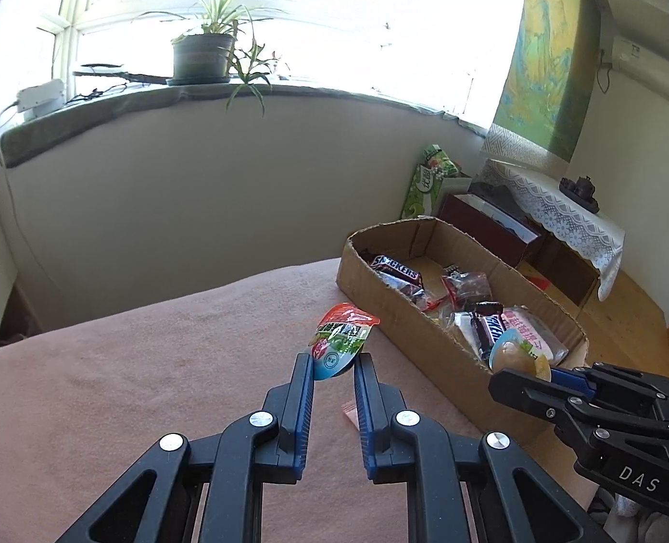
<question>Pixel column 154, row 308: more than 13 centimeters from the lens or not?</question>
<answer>yes</answer>
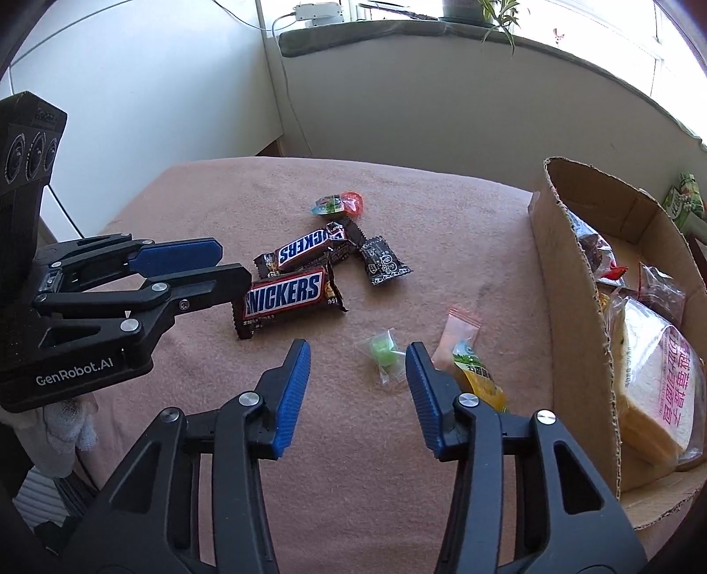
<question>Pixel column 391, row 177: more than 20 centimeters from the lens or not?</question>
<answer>yes</answer>
